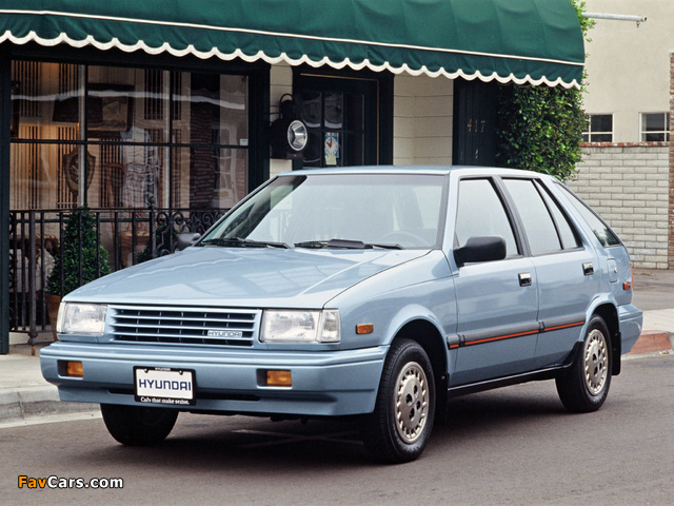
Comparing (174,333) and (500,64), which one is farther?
(500,64)

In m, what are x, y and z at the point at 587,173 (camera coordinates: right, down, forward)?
(5.10, -1.62, 24.05)

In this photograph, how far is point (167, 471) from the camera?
6.37m

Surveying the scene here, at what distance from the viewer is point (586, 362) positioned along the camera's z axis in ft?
27.0

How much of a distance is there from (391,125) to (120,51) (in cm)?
442

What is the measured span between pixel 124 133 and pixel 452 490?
737cm

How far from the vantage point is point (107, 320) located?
6.27 meters

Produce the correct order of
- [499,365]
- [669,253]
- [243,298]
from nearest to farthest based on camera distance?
1. [243,298]
2. [499,365]
3. [669,253]

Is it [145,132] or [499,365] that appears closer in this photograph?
[499,365]

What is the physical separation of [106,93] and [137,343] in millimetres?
6413

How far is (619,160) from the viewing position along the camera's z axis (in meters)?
23.7

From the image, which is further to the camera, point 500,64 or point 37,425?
point 500,64

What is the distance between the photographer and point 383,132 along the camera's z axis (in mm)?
15156

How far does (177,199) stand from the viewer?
41.9 ft

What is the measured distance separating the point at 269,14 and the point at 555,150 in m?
5.69

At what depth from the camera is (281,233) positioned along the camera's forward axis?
285 inches

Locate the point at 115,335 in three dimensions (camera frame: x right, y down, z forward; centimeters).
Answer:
(-118, 44, 626)

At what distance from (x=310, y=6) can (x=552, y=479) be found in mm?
6628

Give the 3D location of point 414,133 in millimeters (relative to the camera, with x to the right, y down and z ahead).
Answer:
(1025, -1582, 15602)

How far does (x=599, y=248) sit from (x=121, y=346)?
3860 mm

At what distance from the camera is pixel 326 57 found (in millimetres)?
11664

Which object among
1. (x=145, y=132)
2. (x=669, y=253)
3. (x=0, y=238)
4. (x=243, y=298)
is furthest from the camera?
(x=669, y=253)

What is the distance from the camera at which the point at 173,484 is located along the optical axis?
605 centimetres
